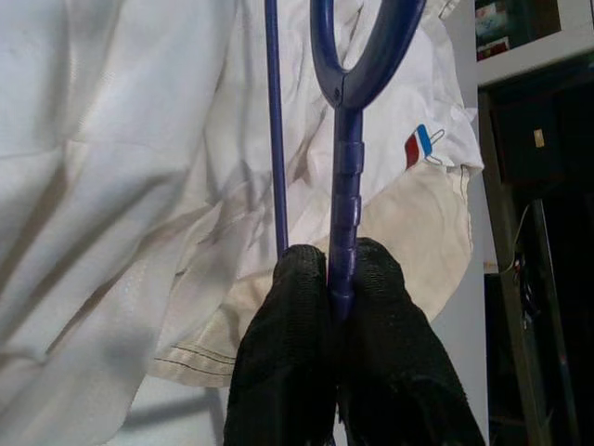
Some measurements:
Find the distance between the spot at x=382, y=124 and the camera. [centimeters]
=> 28.1 centimetres
what depth is the spot at x=396, y=339 at
[centimeters]
=> 6.2 centimetres
Is the distance from the camera to the spot at x=29, y=269 greater than the distance to the spot at x=563, y=38?
=> No
